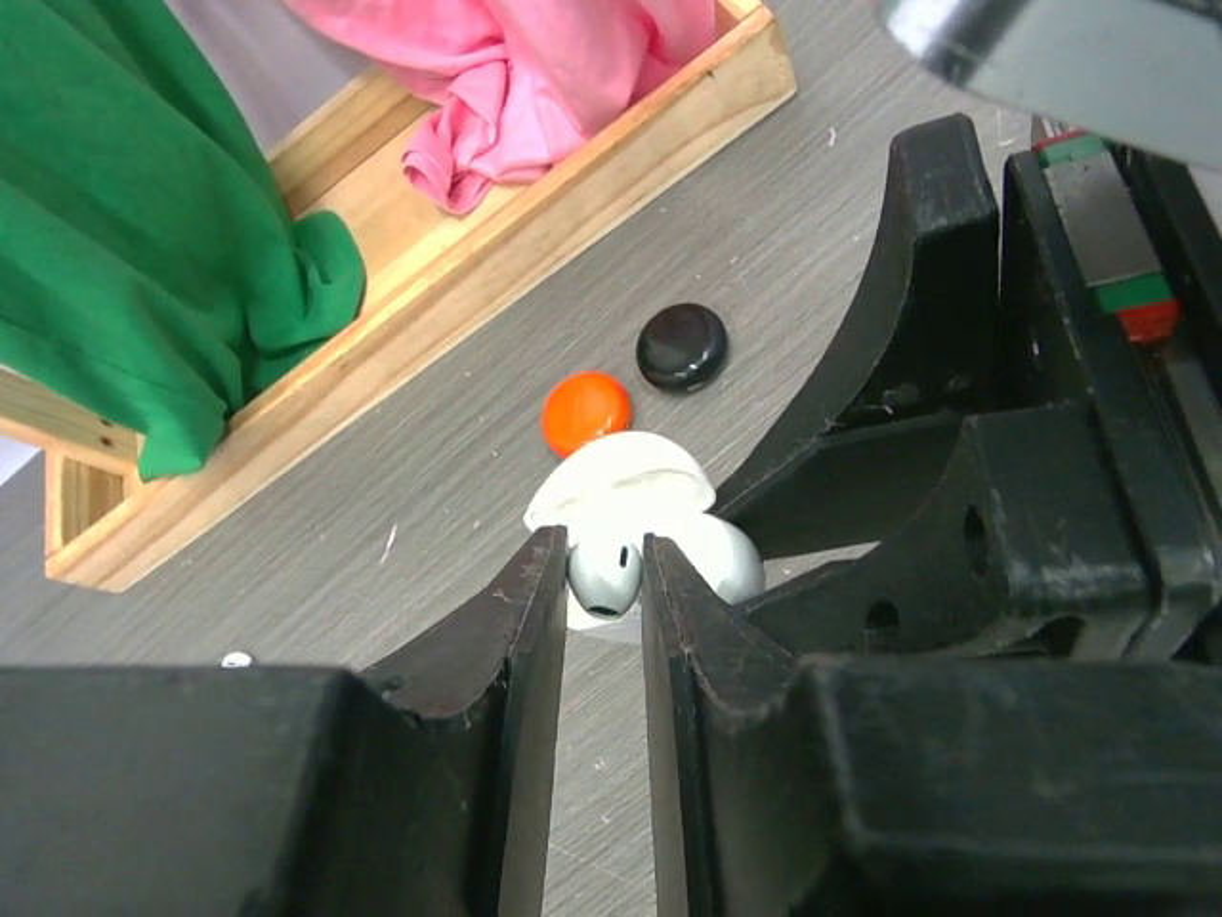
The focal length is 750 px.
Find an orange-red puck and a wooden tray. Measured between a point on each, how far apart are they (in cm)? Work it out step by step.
Orange-red puck: pixel (587, 409), depth ≈ 39.0 cm
Wooden tray: pixel (443, 272), depth ≈ 43.0 cm
Offset across the image ≈ 11.7 cm
Depth offset = 43.0 - 39.0 = 4.0 cm
Total distance = √(offset across the image² + depth offset²) = √(11.7² + 4.0²) = 12.4 cm
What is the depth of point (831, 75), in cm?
42.7
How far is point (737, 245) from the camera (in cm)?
41.1
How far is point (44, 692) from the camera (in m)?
0.034
